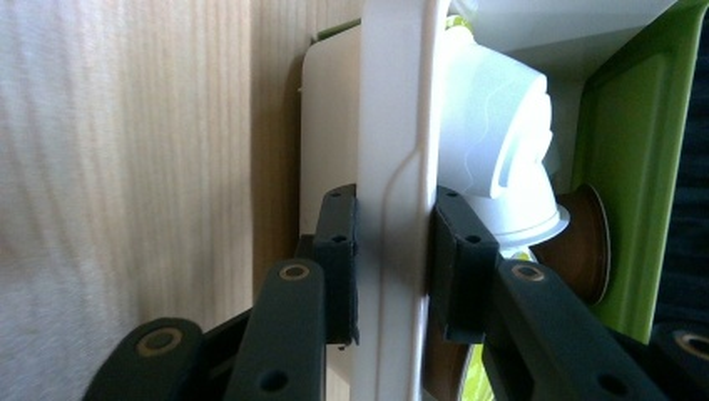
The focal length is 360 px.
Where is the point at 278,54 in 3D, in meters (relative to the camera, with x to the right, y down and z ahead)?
(-0.027, -0.052, 0.129)

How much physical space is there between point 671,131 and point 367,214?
0.342 ft

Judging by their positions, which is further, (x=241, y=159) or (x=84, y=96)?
(x=241, y=159)

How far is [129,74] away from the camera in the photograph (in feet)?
0.261

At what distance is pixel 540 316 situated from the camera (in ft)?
0.187

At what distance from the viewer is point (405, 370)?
93 millimetres

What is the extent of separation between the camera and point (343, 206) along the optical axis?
0.289 feet

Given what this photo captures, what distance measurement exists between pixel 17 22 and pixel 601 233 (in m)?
0.182

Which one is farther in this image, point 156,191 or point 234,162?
point 234,162

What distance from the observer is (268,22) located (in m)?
0.123

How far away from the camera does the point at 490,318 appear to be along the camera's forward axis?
0.240 ft

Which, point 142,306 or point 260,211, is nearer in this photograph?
point 142,306

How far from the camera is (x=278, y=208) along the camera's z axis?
0.440ft

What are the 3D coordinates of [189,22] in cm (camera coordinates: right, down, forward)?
(-4.2, -4.6, 9.3)

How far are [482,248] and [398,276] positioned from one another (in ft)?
0.085

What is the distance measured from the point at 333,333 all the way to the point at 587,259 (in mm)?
119

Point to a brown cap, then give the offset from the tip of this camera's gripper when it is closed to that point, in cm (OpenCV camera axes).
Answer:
[587, 243], offset (8.5, 1.1, 3.3)

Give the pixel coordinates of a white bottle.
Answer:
(504, 159)

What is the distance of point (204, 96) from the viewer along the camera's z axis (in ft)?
0.329
